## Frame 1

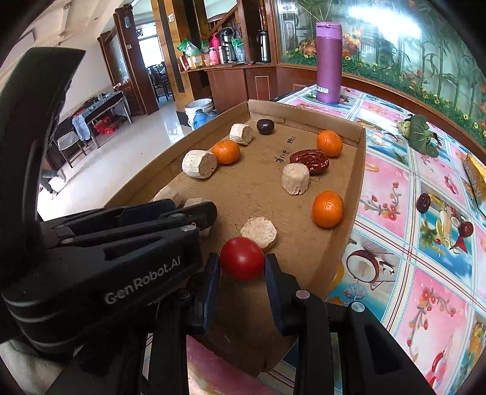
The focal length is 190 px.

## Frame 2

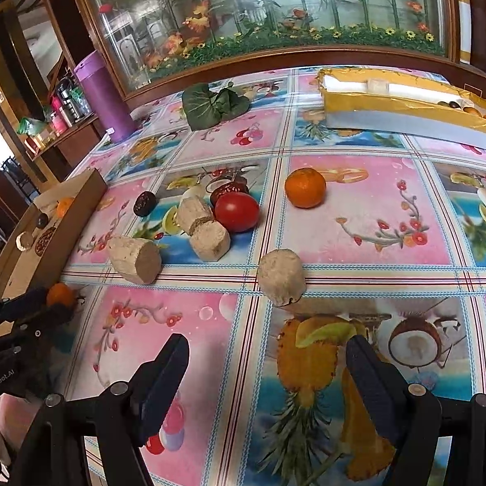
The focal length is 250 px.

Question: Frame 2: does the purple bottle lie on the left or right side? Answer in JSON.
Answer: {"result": "left"}

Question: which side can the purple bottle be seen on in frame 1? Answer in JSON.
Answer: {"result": "right"}

